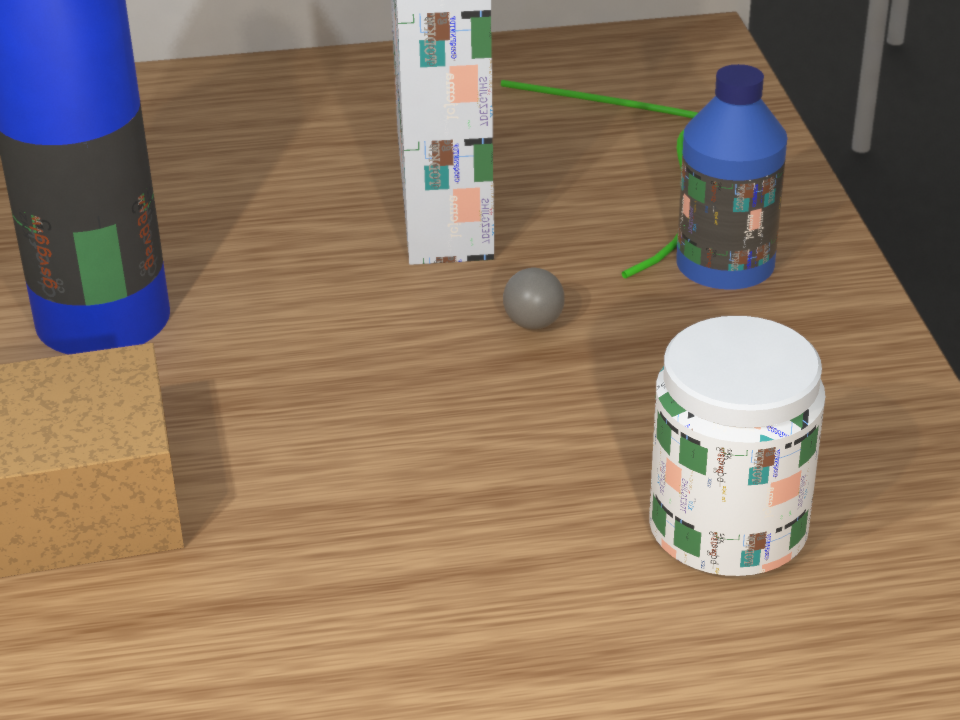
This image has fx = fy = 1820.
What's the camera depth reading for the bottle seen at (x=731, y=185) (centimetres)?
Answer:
The depth of the bottle seen at (x=731, y=185) is 116.3 cm.
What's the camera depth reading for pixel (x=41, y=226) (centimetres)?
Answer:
The depth of pixel (x=41, y=226) is 110.7 cm.
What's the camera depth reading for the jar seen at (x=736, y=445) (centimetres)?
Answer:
The depth of the jar seen at (x=736, y=445) is 92.9 cm.
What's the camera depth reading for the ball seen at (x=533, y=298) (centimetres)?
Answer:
The depth of the ball seen at (x=533, y=298) is 115.1 cm.
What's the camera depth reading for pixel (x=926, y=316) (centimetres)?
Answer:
The depth of pixel (x=926, y=316) is 249.4 cm.
